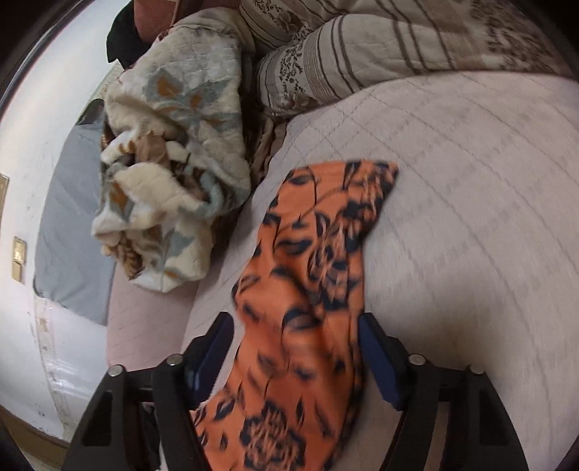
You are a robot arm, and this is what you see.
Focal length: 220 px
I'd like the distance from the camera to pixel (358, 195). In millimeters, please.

Estimated at 134 mm.

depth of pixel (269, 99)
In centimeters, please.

It's 26.0 cm away.

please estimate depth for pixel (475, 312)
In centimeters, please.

I'd estimate 7.0 cm.

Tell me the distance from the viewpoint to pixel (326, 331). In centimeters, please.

I'd estimate 11.8 cm.

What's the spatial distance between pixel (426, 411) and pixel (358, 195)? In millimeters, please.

They're about 123 mm apart.

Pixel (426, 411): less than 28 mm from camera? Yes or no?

no

